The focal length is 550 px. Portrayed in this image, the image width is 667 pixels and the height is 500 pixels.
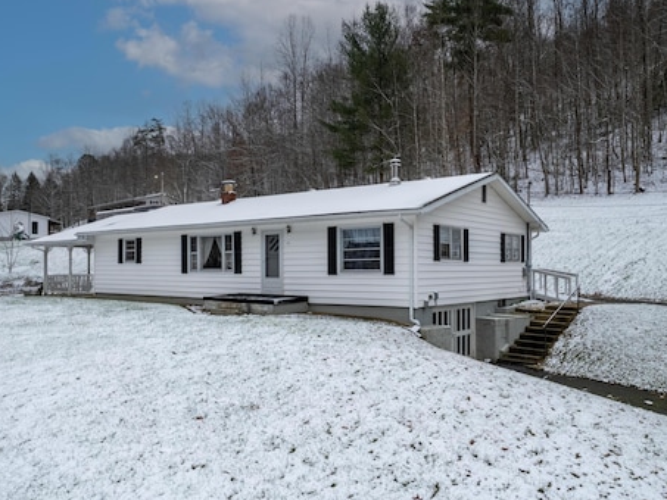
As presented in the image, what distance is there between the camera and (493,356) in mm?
14988

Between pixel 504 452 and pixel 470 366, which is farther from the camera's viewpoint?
pixel 470 366

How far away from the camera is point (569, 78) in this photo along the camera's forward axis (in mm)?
34846

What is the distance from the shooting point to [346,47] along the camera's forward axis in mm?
32002

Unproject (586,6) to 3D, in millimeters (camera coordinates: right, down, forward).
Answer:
(16867, -16274, 37529)

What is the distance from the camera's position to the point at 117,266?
20.3 metres

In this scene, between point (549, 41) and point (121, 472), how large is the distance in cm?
3913

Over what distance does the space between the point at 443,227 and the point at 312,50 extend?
1072 inches

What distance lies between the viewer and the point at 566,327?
51.9ft

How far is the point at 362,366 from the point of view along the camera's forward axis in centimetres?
892

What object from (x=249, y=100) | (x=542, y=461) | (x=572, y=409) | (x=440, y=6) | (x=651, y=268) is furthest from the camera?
(x=249, y=100)

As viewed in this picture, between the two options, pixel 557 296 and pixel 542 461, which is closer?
pixel 542 461

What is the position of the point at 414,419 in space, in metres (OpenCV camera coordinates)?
(1.01, 2.13, 6.96)

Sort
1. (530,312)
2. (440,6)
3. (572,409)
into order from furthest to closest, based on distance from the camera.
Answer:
(440,6), (530,312), (572,409)

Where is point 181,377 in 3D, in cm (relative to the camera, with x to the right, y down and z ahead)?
(-235, 197, 842)

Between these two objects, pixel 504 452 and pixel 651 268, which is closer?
pixel 504 452

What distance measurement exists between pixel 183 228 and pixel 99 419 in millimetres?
11082

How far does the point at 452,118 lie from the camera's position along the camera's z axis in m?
31.7

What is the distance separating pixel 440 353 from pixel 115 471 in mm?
6982

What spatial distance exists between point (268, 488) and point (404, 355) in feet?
16.0

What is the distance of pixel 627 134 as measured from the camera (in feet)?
109

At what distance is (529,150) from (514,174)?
405cm

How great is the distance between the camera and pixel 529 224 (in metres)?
19.7
